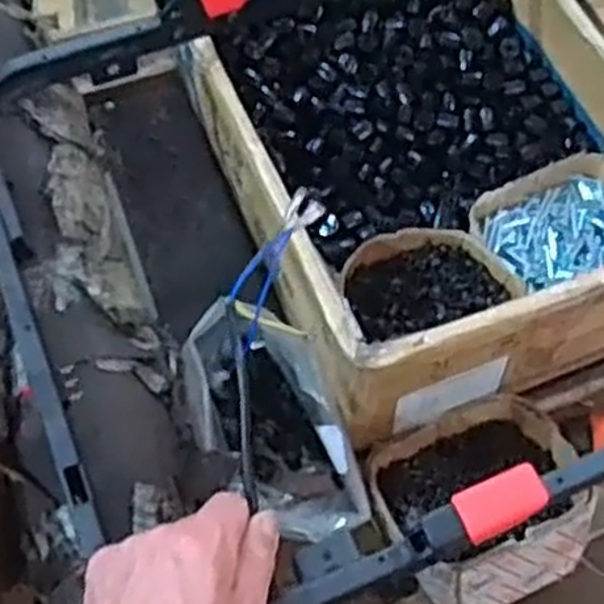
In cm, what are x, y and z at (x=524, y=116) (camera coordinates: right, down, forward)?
(22.3, -18.6, 93.1)

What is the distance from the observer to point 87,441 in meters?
0.651

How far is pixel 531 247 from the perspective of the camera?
87.7cm

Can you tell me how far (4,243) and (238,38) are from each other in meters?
0.383

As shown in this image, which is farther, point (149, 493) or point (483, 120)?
point (483, 120)

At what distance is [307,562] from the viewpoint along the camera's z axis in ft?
1.917

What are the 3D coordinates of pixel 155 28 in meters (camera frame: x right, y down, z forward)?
(-0.122, -0.228, 0.782)

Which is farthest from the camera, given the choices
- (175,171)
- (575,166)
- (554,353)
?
(175,171)

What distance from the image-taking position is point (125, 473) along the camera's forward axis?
2.156ft

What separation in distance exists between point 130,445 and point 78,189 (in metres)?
0.216

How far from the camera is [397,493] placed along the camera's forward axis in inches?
31.56

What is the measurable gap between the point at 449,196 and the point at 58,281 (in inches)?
15.52

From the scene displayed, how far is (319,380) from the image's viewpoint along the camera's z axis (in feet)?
2.567

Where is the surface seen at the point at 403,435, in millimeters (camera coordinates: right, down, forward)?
(87, 113, 807)

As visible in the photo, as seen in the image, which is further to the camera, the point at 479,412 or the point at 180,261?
the point at 180,261

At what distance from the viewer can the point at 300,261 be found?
2.392 ft

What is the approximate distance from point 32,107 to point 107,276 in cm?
16.9

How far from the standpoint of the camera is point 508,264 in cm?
86.0

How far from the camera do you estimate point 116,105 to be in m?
1.032

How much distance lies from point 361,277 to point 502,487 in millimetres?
323

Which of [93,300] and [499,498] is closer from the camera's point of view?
[499,498]

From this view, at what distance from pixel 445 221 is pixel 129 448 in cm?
37.9

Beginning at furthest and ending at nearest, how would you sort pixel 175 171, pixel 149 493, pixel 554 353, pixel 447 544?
pixel 175 171, pixel 554 353, pixel 149 493, pixel 447 544
